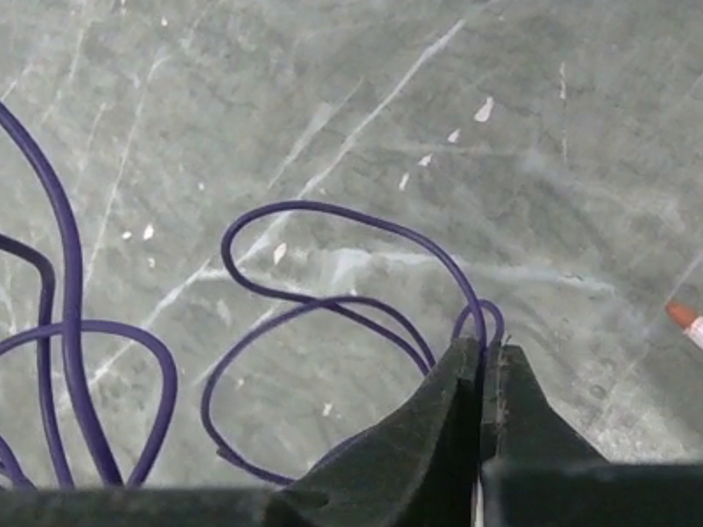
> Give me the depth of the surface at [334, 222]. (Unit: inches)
8.8
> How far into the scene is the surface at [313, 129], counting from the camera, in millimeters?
228
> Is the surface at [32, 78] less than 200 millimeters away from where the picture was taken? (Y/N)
N
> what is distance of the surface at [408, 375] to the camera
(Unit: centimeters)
20.6
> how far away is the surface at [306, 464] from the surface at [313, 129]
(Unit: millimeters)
99
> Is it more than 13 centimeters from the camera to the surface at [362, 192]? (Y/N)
Y
